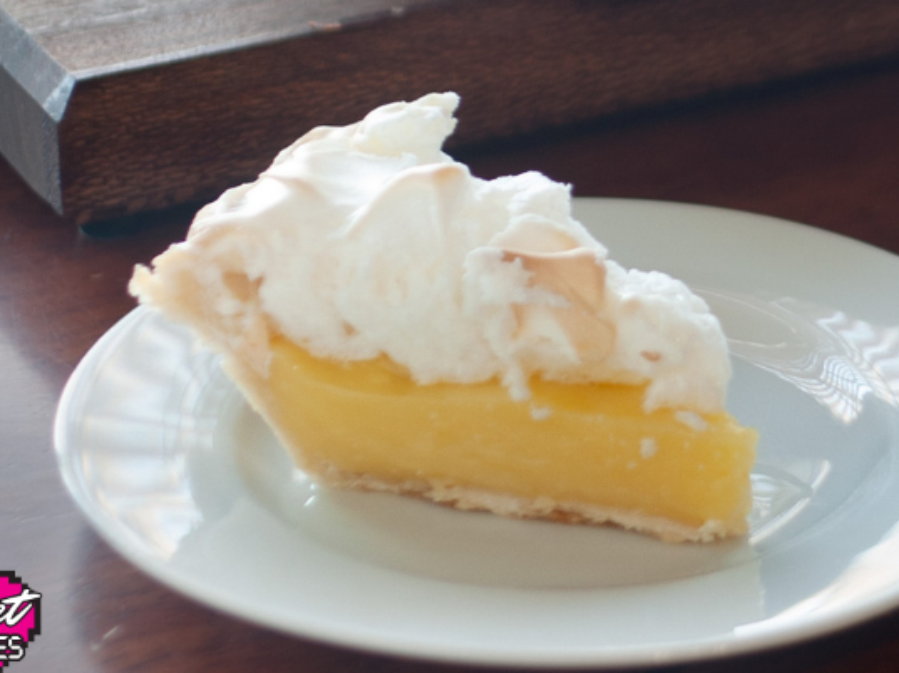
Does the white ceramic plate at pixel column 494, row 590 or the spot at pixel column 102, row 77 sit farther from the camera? spot at pixel column 102, row 77
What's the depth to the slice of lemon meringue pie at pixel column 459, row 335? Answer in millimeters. 498
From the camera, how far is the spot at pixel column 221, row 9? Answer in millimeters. 647
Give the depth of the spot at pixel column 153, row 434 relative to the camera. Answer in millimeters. 510
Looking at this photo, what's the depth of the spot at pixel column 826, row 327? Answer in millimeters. 557
